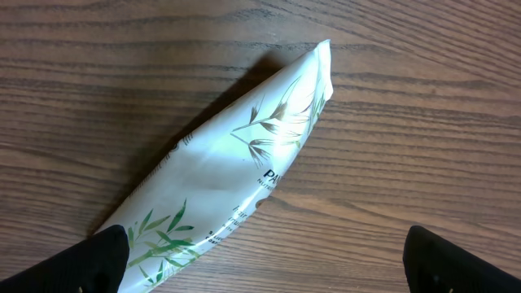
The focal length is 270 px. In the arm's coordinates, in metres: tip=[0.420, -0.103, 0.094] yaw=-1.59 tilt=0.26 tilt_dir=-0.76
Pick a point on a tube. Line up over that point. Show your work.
Tube: at (208, 184)
Going straight down, the gripper lands at: (243, 185)
Gap right in the image: about -0.019 m
Gap up in the image: about -0.001 m
Image right, in the arm's axes = (cos(yaw), sin(yaw)) = (cos(-1.59), sin(-1.59)) = (-0.019, -1.000)
Image up, in the arm's axes = (-sin(yaw), cos(yaw)) = (1.000, -0.019)
Move = gap right * image right + gap up * image up = -0.019 * (-0.019, -1.000) + (-0.001) * (1.000, -0.019) = (-0.001, 0.019) m
Goal = tip + move = (0.420, -0.103) + (-0.001, 0.019) = (0.419, -0.084) m
Distance to move = sqrt((-0.001)^2 + 0.019^2) = 0.019 m
Already lined up (within 0.02 m)? 0.019 < 0.02, so yes
